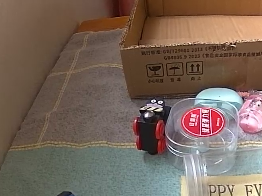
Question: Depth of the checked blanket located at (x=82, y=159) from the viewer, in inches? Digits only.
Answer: 12.8

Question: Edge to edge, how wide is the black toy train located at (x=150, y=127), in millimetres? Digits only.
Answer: 33

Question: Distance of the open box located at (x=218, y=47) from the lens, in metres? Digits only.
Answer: 0.344

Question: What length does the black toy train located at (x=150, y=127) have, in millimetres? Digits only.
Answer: 58

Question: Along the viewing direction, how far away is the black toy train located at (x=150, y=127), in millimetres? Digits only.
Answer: 297

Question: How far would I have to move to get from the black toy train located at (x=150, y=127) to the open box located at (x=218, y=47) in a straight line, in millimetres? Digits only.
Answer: 129

